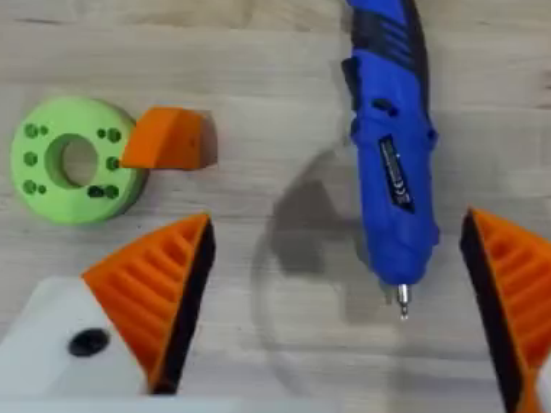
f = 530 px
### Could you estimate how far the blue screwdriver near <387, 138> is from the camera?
approx. 325 millimeters

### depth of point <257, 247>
approx. 384 millimeters

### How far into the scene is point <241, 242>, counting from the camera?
approx. 385 millimeters

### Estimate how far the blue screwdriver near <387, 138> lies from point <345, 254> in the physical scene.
approx. 94 millimeters

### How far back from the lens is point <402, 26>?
approx. 326 millimeters

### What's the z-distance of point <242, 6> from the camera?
approx. 375 millimeters

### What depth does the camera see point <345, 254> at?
approx. 376 millimeters

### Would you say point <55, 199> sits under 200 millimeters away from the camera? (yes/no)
no

